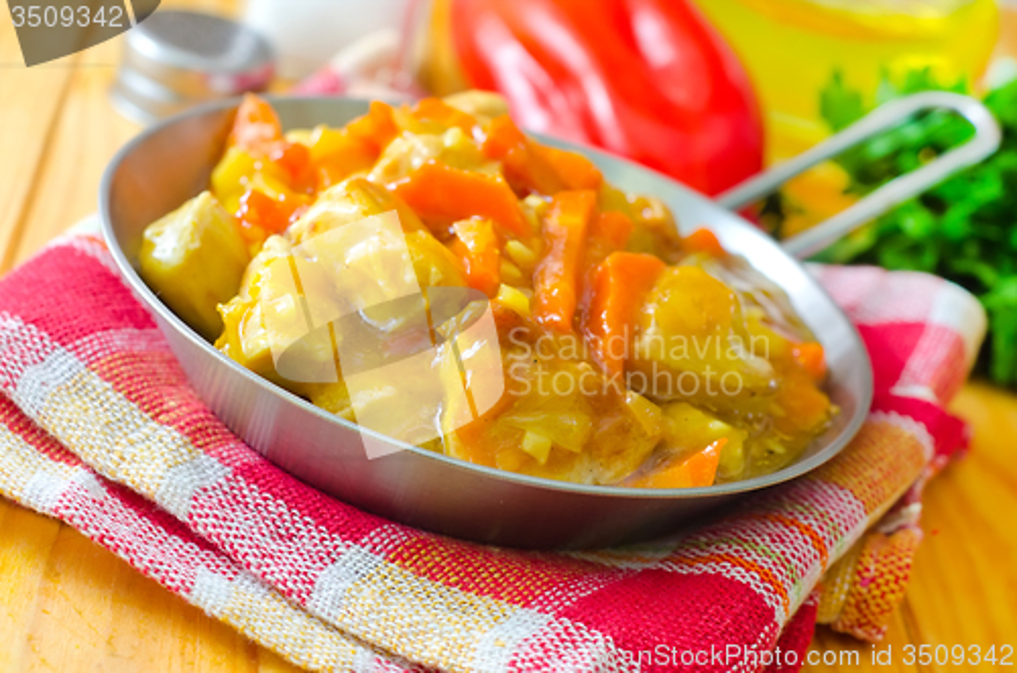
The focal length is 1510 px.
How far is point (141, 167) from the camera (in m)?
0.355
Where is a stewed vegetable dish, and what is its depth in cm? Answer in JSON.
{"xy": [489, 299], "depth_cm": 32.2}
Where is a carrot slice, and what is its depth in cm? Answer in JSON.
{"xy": [562, 259], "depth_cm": 33.8}
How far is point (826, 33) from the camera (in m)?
0.589
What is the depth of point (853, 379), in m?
0.364
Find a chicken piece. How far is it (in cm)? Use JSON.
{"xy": [194, 261], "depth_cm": 32.6}
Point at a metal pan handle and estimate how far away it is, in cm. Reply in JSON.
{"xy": [891, 188], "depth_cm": 41.7}
